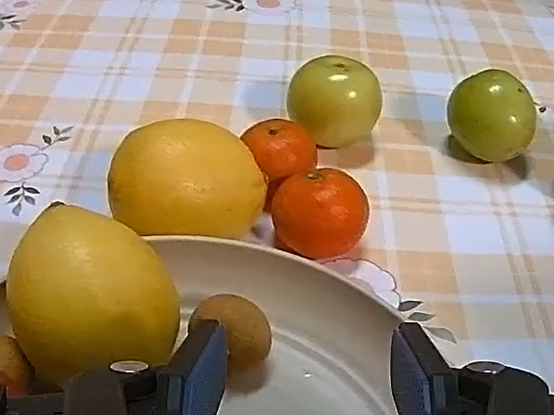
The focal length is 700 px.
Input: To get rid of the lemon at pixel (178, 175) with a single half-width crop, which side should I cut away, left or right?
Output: Left
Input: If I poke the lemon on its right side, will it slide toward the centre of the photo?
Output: No
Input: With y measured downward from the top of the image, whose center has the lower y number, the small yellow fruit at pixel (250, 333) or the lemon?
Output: The lemon
